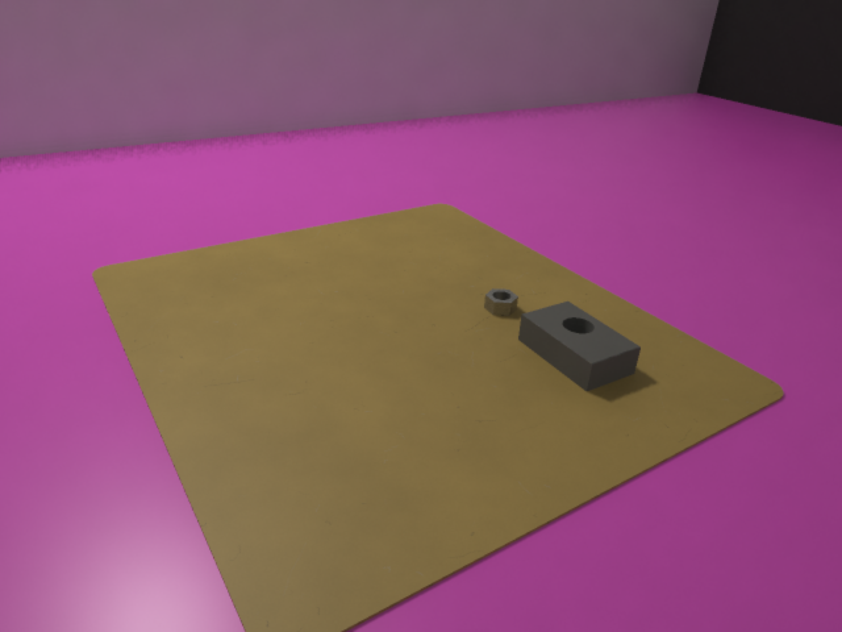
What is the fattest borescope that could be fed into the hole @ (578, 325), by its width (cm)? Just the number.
2
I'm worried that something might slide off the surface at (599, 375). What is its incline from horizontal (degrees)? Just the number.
90
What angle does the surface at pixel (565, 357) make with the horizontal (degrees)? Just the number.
90
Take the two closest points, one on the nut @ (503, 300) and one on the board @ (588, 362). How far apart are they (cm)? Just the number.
3
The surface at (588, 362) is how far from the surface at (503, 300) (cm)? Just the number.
9
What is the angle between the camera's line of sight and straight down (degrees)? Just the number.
60
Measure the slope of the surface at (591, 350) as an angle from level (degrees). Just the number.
0
